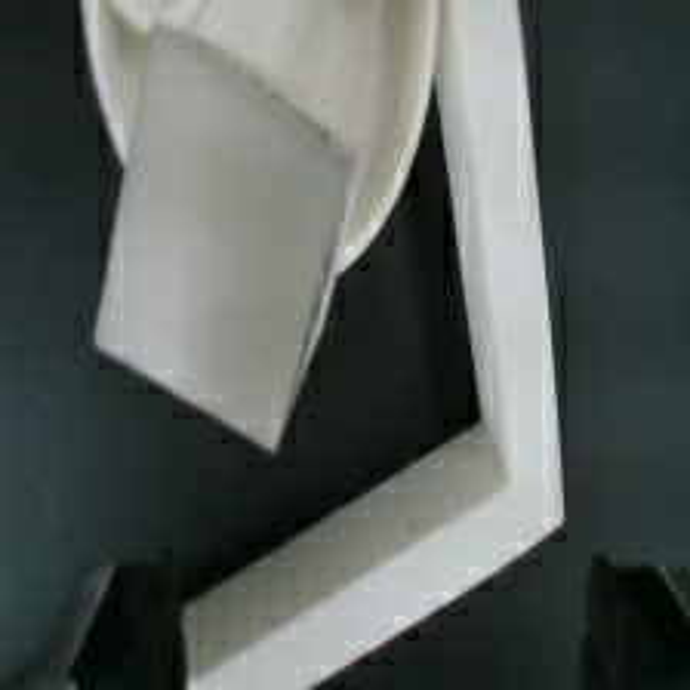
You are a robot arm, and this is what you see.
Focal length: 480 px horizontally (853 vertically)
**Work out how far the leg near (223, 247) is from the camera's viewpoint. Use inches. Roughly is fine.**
4 inches, roughly.

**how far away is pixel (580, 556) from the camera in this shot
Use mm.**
Approximately 242 millimeters.

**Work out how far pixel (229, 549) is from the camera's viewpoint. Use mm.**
Approximately 212 millimeters.

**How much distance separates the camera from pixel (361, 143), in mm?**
Around 175 millimeters.

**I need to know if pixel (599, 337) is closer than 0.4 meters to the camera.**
Yes.

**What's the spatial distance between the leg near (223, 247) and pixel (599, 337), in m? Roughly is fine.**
Just about 0.19 meters.

